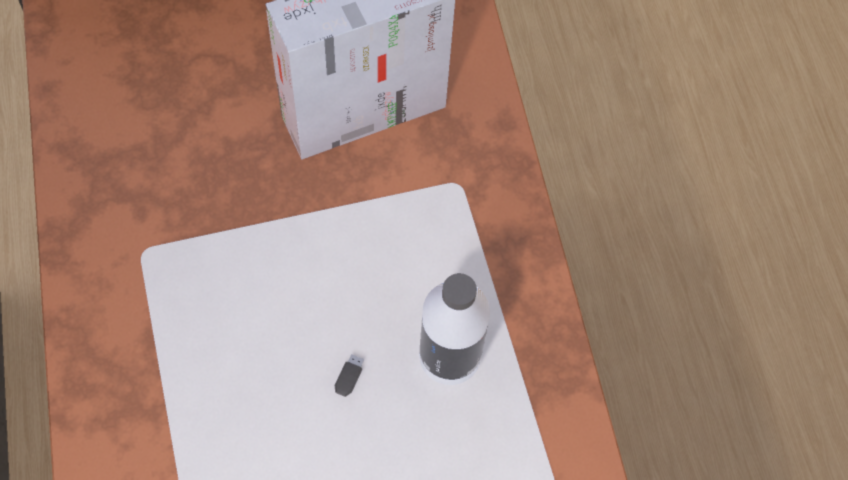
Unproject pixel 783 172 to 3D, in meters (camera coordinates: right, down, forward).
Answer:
(0.667, -0.125, 2.200)

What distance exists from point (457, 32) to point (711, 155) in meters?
0.99

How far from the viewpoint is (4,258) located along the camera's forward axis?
207.1cm

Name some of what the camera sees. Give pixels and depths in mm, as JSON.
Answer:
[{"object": "plug", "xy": [349, 376], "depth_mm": 1155}]

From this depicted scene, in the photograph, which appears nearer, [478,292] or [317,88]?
[478,292]

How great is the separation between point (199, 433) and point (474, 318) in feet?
0.97

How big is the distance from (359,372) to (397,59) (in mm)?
313

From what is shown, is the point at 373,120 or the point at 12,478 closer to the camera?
the point at 373,120

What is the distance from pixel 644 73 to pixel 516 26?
26.6 centimetres

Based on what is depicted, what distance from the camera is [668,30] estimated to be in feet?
7.66

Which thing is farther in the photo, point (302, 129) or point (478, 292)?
point (302, 129)

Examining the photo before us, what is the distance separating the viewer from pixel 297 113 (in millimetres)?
1190

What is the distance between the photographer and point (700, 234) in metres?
2.14

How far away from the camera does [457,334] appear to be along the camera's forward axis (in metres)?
1.06

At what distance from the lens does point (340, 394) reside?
115.1 cm

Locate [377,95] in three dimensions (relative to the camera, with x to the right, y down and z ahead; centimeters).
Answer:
(-4.8, -14.9, 122.5)

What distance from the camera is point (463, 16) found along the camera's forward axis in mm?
1363

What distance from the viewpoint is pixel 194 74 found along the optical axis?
1.32 meters
